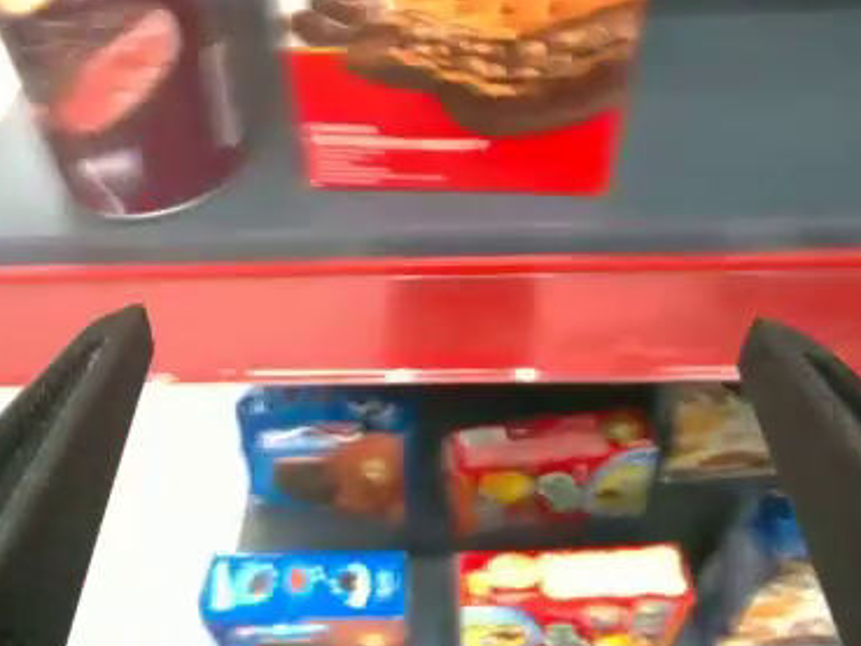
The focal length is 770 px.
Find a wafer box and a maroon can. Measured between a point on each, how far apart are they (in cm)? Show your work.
Wafer box: pixel (460, 54), depth ≈ 20.5 cm
Maroon can: pixel (113, 33), depth ≈ 20.4 cm
Gap across the image ≈ 9.3 cm
Depth gap = 20.5 - 20.4 = 0.1 cm
Distance = √(gap across the image² + depth gap²) = √(9.3² + 0.1²) = 9.3 cm
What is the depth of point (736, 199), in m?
0.234
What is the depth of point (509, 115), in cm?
21.8
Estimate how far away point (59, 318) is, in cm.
23.8
